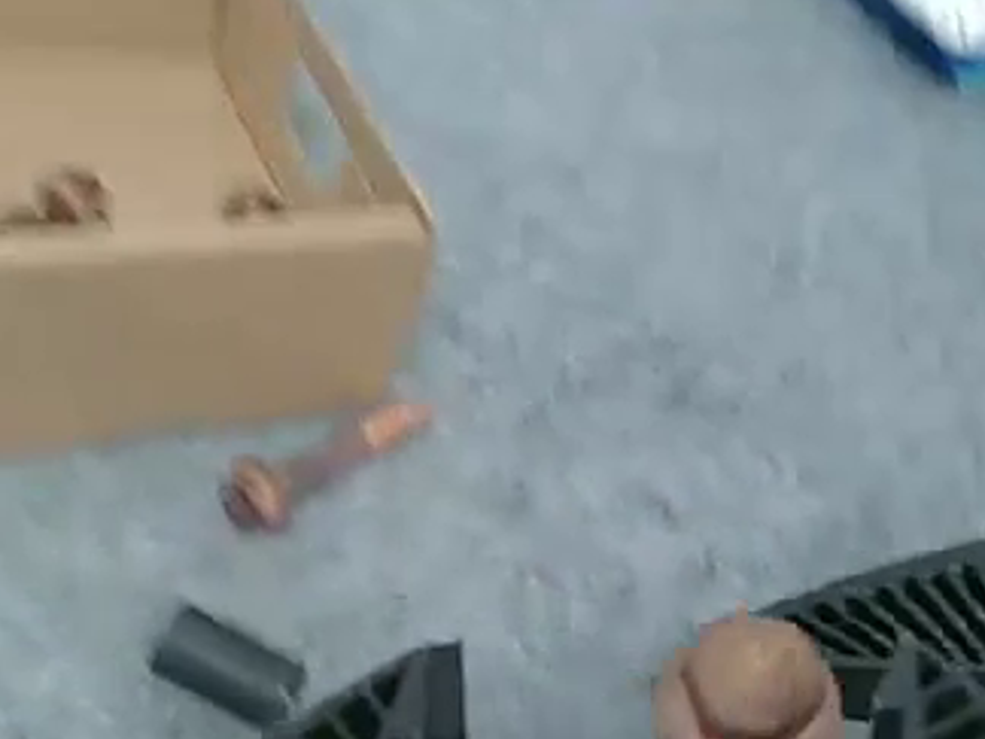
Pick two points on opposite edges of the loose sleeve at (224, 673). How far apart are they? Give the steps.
Real size ≈ 1.5 cm
Endpoints: (210, 701), (246, 634)
Size in pixels = sqrt((246 - 210)^2 + (701 - 634)^2) = 76 px
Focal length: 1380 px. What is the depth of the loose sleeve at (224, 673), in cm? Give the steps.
Distance from the camera = focal length * real size / size in pixels = 1380 * 1.5 / 76 = 27.2 cm
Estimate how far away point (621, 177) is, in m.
0.45
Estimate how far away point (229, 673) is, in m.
0.28
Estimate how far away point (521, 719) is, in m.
0.32
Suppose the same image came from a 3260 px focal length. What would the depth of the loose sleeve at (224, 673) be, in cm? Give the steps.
Distance from the camera = focal length * real size / size in pixels = 3260 * 1.5 / 76 = 64.3 cm
